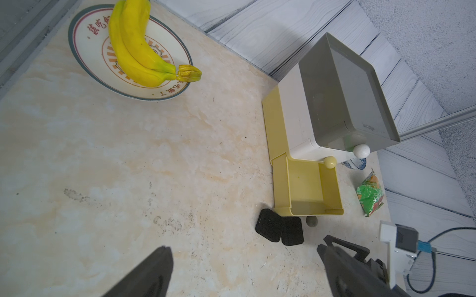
Along the approach axis only, how far from the fingertips to the plate seen at [88, 34]?
a. 29.1 cm b. 15.7 cm c. 100.0 cm d. 53.9 cm
a. 29.1 cm
What translation, sideways and vertical only, points the jaws at the plate seen at [88, 34]?
a. 27.3 cm right, 13.6 cm down b. 27.3 cm left, 13.6 cm up c. 27.3 cm left, 13.6 cm down d. 27.3 cm right, 13.6 cm up
b. 27.3 cm left, 13.6 cm up
